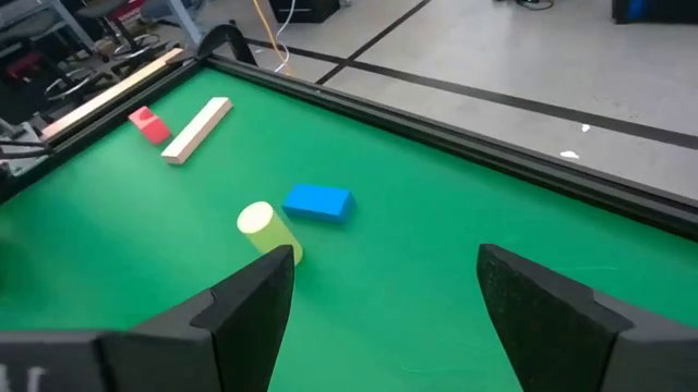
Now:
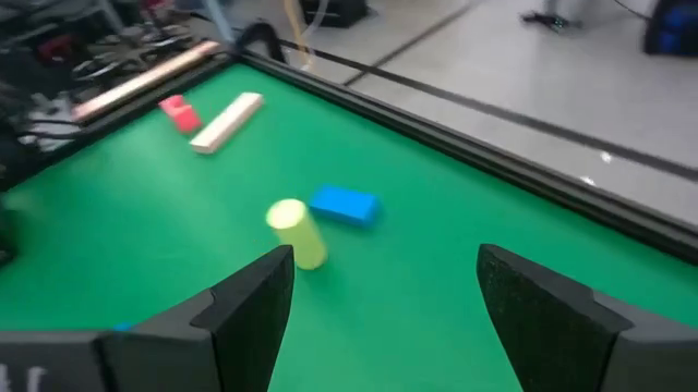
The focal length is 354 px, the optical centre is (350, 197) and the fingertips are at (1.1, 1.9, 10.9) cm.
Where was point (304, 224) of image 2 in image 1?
[276, 225]
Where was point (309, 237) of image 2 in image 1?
[281, 239]
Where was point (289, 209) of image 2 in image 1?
[258, 212]
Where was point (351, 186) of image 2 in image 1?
[325, 183]
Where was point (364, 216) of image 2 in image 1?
[340, 212]
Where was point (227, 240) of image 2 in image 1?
[198, 246]
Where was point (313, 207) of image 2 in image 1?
[288, 207]
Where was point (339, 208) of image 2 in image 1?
[313, 206]
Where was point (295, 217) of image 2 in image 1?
[263, 220]
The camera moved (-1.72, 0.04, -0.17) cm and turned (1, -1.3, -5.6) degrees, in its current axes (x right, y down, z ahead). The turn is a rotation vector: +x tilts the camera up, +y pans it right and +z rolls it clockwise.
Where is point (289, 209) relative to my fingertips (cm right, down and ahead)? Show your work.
In image 1: (258, 212)
Lens distortion: small
Without the rotation = (258, 212) rotated by (-1, 1.3, 5.6) degrees = (265, 209)
Shift in x = 265 - 289 = -24 px
Pixels from centre = 265 - 350 = -85 px
Depth = (focal length * move right - pixels from centre * move ahead) / shift = (354 * (-1.72) - (-85) * (-0.17)) / (-24) = (-608.88 - 14.45) / (-24) = -623.33 / (-24) = 26.0 cm
Right of the camera = (x - centre x) * depth / focal length = (289 - 350) * 26.0 / 354 = -4.5 cm
Down from the camera = (y - centre y) * depth / focal length = (209 - 197) * 26.0 / 354 = 0.9 cm
Offset = (right, down, depth) - fingertips = (-4.5, 0.9, 26.0) - (1.1, 1.9, 10.9) = (-5.6, -1.0, 15.1) cm
Would closing now pinch that exact spot? no
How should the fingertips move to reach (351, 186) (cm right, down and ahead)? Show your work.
In image 1: (325, 183)
Lens distortion: small
Without the rotation = (325, 183) rotated by (-1, 1.3, 5.6) degrees = (334, 187)
Shift in x = 334 - 351 = -17 px
Pixels from centre = 334 - 350 = -16 px
Depth = (focal length * move right - pixels from centre * move ahead) / shift = (354 * (-1.72) - (-16) * (-0.17)) / (-17) = (-608.88 - 2.72) / (-17) = -611.6 / (-17) = 36.0 cm
Right of the camera = (x - centre x) * depth / focal length = (351 - 350) * 36.0 / 354 = 0.1 cm
Down from the camera = (y - centre y) * depth / focal length = (186 - 197) * 36.0 / 354 = -1.1 cm
Offset = (right, down, depth) - fingertips = (0.1, -1.1, 36.0) - (1.1, 1.9, 10.9) = (-1.0, -3.0, 25.1) cm
Would closing now pinch that exact spot? no
